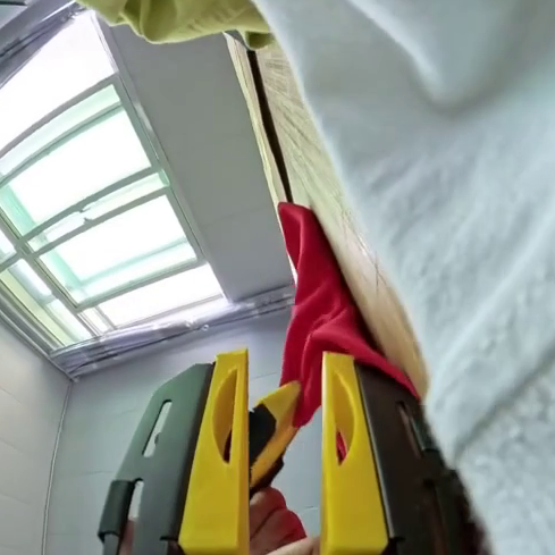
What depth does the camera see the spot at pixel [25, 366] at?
263.5 cm
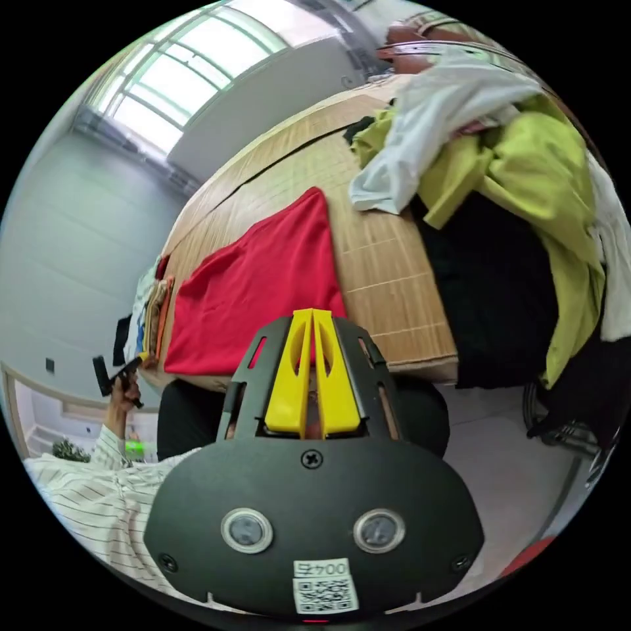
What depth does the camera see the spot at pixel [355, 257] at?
28.3 cm
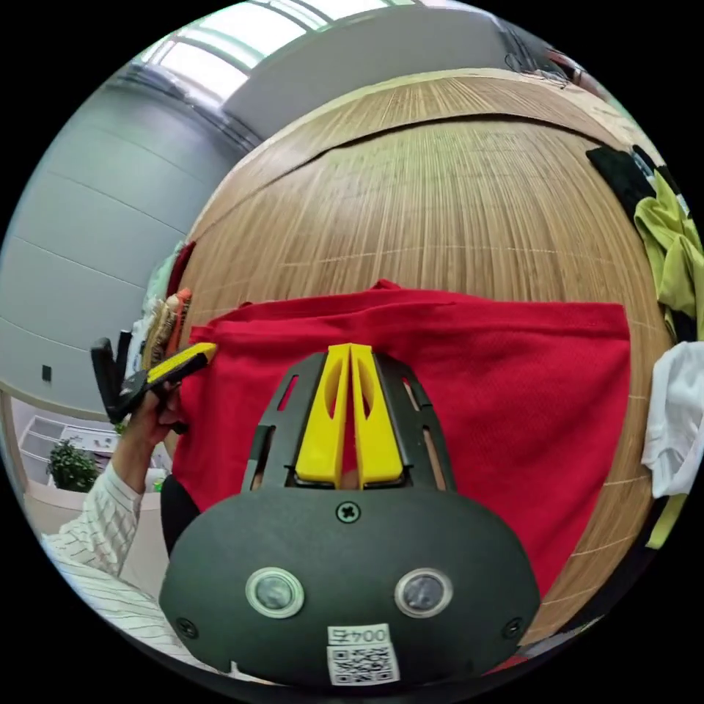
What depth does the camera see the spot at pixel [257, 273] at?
31.9 cm
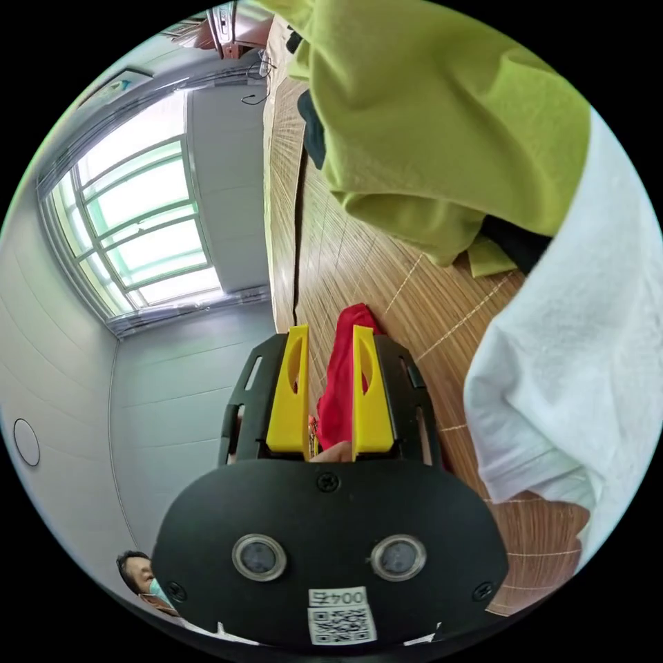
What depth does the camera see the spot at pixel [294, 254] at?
51.1 cm
